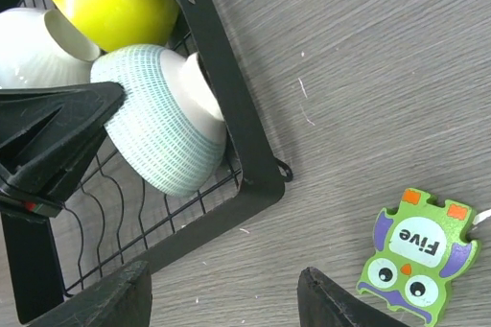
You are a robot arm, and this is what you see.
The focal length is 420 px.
how much left or right till im lined up with the owl card
Options: left: 10.9 cm | right: 10.9 cm
right: 10.9 cm
how far ahead along the gripper direction is the owl card
Options: 9.2 cm | 16.7 cm | 5.1 cm | 30.4 cm
5.1 cm
